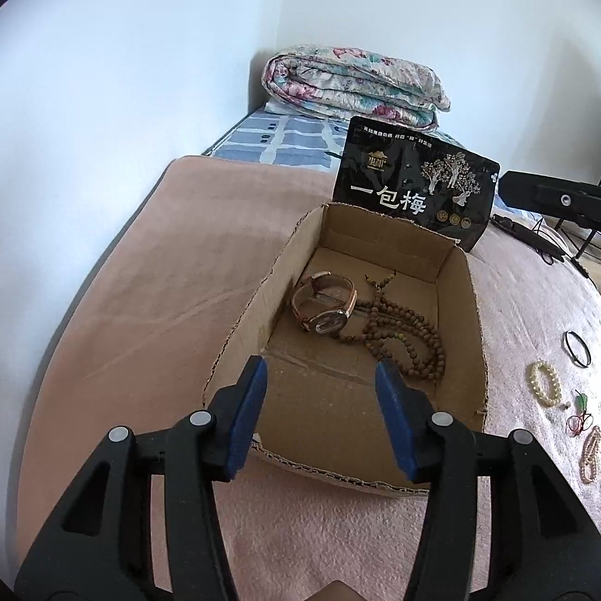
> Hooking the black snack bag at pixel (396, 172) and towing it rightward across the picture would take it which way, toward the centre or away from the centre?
away from the centre
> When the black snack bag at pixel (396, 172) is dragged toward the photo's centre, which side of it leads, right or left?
left
